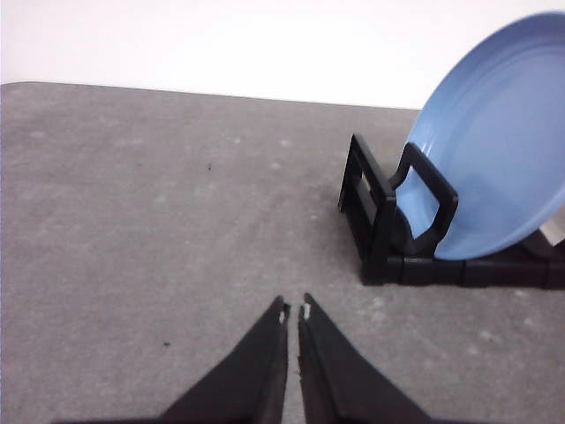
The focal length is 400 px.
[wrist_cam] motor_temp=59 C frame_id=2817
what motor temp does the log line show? The log line shows a motor temp of 59 C.
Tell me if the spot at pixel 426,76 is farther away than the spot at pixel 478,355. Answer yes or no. yes
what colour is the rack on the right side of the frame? black
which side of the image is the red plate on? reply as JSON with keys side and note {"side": "right", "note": "the plate is light blue, not red"}
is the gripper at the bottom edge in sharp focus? No, the gripper at the bottom edge looks soft and blurry.
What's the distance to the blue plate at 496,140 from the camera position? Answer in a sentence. In this image, the depth of the blue plate at 496,140 is roughly 0.343 m.
